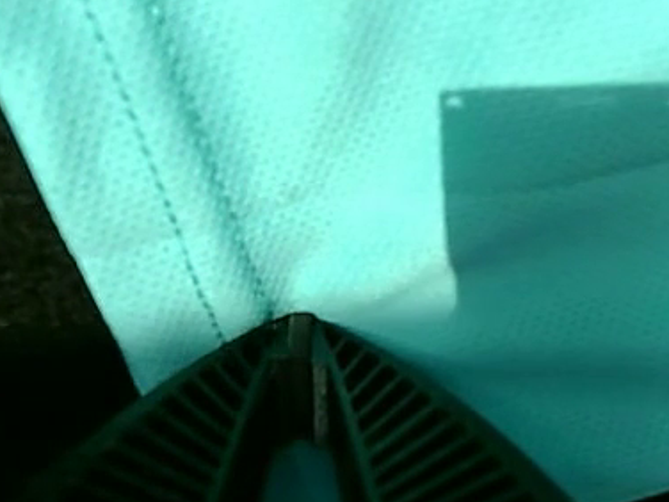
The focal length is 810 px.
estimated depth of the surface at [93, 310] - 12.3 cm
the surface at [8, 346] distance from lens - 12.7 cm
the surface at [40, 335] depth (from camera) - 12.7 cm
